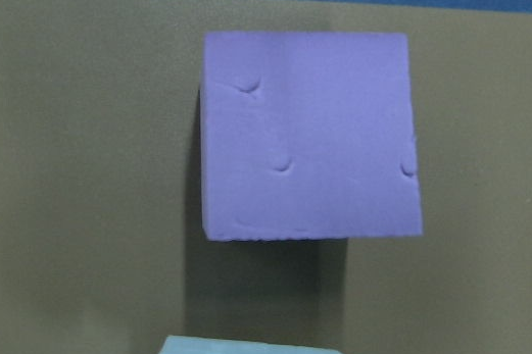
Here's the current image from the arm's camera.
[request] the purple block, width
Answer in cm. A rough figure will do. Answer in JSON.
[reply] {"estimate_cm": 6}
